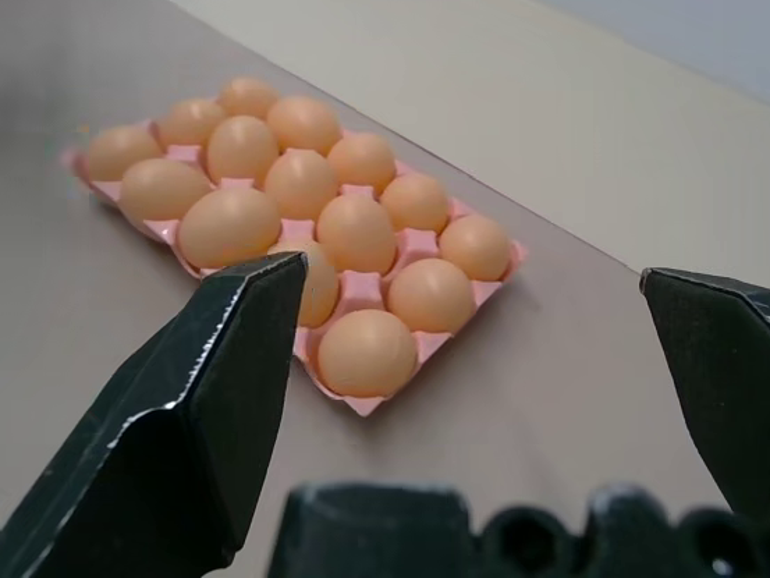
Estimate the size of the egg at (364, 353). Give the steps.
Physical size ≈ 4.0 cm
Edges: (318, 353), (417, 353)
Apparent size = 417 − 318 = 99 px
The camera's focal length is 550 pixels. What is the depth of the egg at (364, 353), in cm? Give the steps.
Depth = focal length × physical size / apparent size = 550 × 4.0 / 99 = 22.2 cm
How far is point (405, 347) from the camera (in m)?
0.226
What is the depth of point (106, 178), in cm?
28.9
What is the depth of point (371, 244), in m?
0.268
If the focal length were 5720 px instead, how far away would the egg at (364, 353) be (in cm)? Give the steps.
Depth = focal length × physical size / apparent size = 5720 × 4.0 / 99 = 231.1 cm
